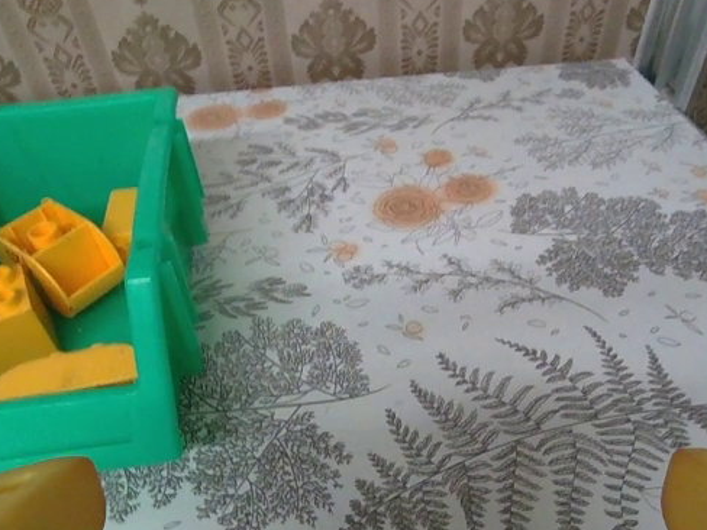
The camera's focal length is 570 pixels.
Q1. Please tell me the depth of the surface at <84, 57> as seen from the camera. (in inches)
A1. about 17.7 inches

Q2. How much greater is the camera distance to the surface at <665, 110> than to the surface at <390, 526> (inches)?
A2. about 7.8 inches

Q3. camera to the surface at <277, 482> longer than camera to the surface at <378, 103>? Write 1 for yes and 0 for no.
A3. 0

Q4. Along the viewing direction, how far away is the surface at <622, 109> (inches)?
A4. about 16.1 inches

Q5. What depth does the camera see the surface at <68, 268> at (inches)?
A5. about 10.5 inches

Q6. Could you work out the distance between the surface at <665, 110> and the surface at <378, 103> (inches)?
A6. about 8.3 inches

